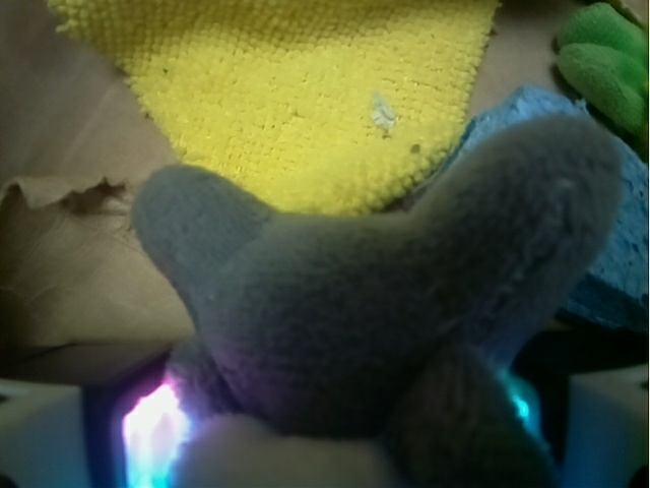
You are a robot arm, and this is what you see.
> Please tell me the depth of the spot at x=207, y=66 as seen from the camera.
Around 6.6 cm
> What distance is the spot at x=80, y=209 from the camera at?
Around 6.3 cm
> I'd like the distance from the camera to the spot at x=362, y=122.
Around 6.6 cm
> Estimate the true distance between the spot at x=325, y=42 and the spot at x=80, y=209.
Around 5.9 cm
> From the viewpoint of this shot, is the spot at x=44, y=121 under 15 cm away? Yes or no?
Yes
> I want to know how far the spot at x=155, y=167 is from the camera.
Around 6.7 cm
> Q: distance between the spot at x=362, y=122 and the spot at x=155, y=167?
Around 4.2 cm
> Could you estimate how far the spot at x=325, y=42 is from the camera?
Around 6.6 cm
